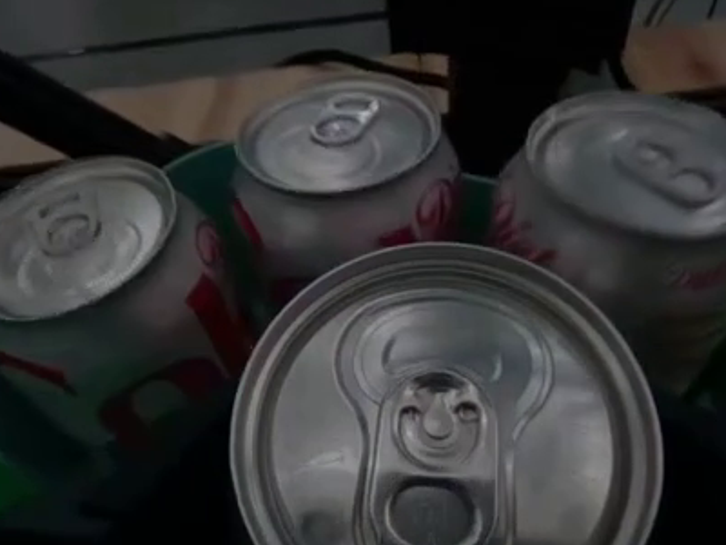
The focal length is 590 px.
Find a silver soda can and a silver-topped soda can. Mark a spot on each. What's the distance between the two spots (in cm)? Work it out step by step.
Silver soda can: pixel (347, 169), depth ~ 13.6 cm
Silver-topped soda can: pixel (637, 191), depth ~ 12.3 cm
Difference across the image ~ 6.1 cm
Depth difference = 13.6 - 12.3 = 1.3 cm
Distance = sqrt(difference across the image**2 + depth difference**2) = sqrt(6.1**2 + 1.3**2) = 6.2 cm
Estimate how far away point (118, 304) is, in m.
0.121
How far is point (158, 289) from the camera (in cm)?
12.5
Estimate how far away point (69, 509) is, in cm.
6.1
